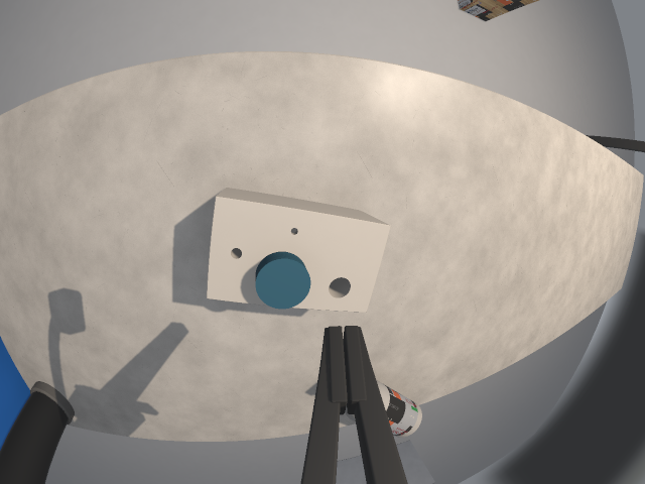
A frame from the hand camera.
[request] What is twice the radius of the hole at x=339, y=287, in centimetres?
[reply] 2 cm
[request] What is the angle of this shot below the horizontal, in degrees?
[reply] 69 degrees
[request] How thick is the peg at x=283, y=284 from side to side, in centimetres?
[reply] 4 cm
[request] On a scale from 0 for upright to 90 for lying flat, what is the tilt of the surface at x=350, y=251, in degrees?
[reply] 90 degrees
